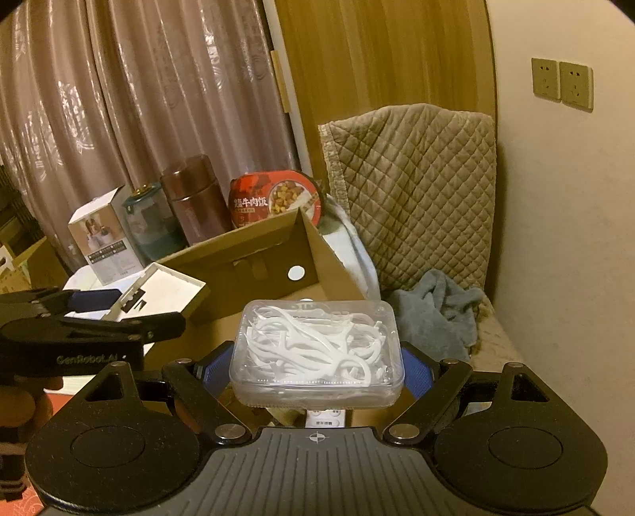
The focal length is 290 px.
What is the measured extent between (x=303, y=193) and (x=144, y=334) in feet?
1.366

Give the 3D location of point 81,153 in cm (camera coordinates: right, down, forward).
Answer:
(-129.9, -66.9, 115.6)

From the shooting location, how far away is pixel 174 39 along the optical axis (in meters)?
0.941

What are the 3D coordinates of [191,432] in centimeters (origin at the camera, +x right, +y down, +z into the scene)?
(-2.7, 3.5, 5.4)

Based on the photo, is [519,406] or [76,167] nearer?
[519,406]

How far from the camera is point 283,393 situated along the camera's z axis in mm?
107

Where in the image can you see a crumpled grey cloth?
(441, 314)

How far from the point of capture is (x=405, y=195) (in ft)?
2.033

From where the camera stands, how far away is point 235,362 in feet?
0.384

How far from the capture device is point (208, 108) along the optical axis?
119.8 cm

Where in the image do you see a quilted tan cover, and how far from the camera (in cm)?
(417,191), 62.0 cm

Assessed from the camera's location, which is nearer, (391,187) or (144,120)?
(391,187)

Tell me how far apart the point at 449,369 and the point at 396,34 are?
0.672 meters

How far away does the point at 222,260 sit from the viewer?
14.97 inches

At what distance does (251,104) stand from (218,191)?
0.961 metres

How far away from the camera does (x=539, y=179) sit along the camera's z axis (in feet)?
1.696

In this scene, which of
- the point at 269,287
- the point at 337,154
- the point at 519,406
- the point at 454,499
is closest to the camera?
the point at 454,499

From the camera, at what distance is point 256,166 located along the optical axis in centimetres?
140.9

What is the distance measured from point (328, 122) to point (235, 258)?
38.0cm
